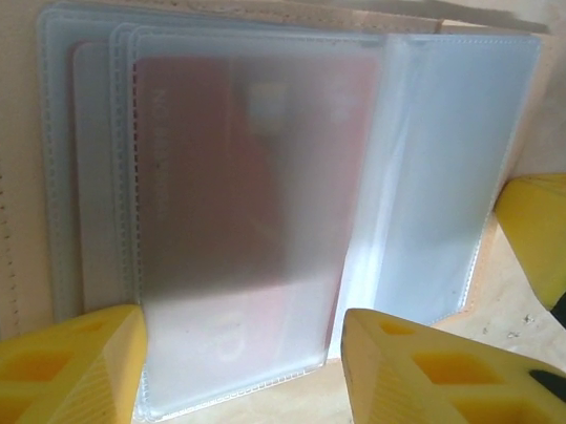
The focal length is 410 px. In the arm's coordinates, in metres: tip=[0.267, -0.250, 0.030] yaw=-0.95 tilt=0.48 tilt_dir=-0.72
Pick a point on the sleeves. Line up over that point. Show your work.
Sleeves: pixel (257, 204)
Spot straight below the gripper: (226, 303)
Error right in the picture ~ 0.008 m
Error up in the picture ~ 0.025 m
Picture right, in the arm's axes = (cos(yaw), sin(yaw)) = (cos(-0.95), sin(-0.95)) = (0.582, -0.813)
Picture up, in the arm's axes = (-sin(yaw), cos(yaw)) = (0.813, 0.582)
Move = error right * picture right + error up * picture up = 0.008 * (0.582, -0.813) + 0.025 * (0.813, 0.582) = (0.025, 0.008) m
Target = tip + move = (0.267, -0.250) + (0.025, 0.008) = (0.292, -0.242) m
Distance to move = sqrt(0.025**2 + 0.008**2) = 0.026 m
Lined up already (within 0.02 m)? 0.026 >= 0.02, so no
